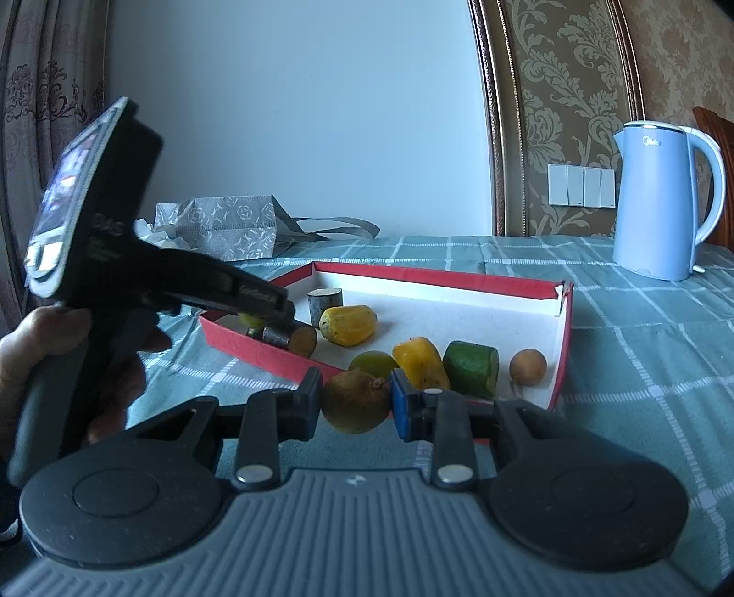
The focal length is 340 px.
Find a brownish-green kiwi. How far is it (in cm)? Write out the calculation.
Location: (356, 402)
Edges: (355, 370), (355, 434)
Span in pixels = 434 - 370 = 64 px
Actual span ≈ 2.5 cm
Distance from the camera = focal length × actual span / span in pixels = 340 × 2.5 / 64 = 13.3 cm
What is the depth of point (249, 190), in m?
0.89
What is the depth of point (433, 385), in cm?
20.7
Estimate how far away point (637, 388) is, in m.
0.18
